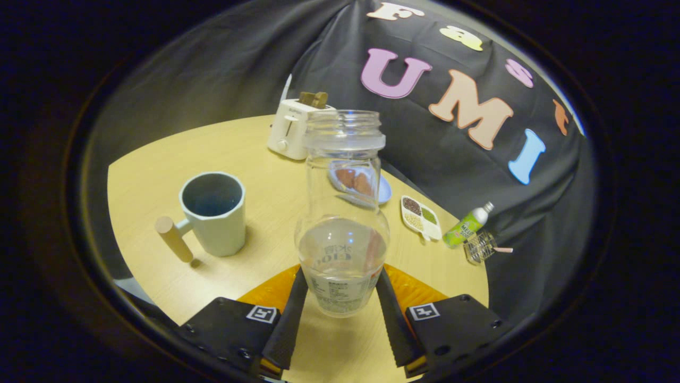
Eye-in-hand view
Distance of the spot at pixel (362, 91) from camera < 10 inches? no
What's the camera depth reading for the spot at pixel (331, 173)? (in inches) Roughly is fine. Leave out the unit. 3
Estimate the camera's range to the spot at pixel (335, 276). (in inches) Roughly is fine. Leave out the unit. 4
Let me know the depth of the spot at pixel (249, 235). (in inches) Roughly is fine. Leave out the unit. 10
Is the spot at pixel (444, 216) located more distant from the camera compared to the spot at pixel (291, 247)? yes
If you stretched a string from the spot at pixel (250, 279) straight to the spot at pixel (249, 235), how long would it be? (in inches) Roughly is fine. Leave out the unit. 3
